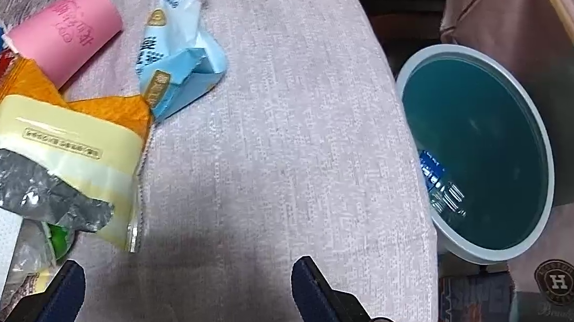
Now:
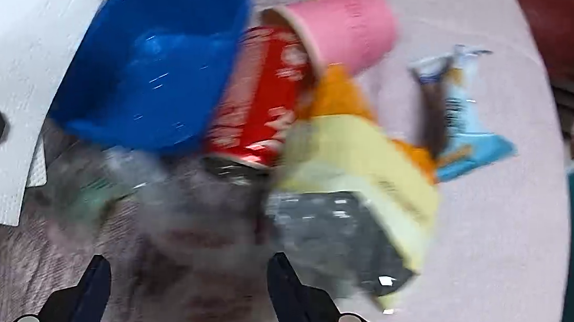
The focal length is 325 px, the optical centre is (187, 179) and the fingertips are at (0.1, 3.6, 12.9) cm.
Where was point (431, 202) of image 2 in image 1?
[113, 136]
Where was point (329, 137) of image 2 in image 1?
out of view
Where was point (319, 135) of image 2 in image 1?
out of view
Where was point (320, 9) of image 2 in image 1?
[37, 20]
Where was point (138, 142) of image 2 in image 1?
out of view
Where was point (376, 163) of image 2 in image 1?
[25, 123]
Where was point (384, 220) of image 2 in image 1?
[42, 162]
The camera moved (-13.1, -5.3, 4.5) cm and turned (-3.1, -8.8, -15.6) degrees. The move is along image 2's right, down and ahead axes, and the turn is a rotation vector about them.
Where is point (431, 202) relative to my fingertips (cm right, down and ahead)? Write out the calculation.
Same point in image 1: (113, 136)
Lens distortion: too large to triangulate
Depth by eye ≈ 13.3 cm
Right of the camera ≈ 12.6 cm
Down from the camera ≈ 1.2 cm
From the fingertips = (right, down, depth) − fingertips = (12.6, 1.2, 13.3) − (0.1, 3.6, 12.9) = (12.5, -2.4, 0.4) cm
Would closing now pinch that exact spot? no
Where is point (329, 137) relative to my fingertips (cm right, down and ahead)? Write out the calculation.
Same point in image 1: out of view, so can't triangulate
Depth by eye ≈ 12.3 cm
Right of the camera ≈ 5.8 cm
Down from the camera ≈ -1.7 cm
From the fingertips = (right, down, depth) − fingertips = (5.8, -1.7, 12.3) − (0.1, 3.6, 12.9) = (5.7, -5.3, -0.6) cm
Would closing now pinch that exact spot? no
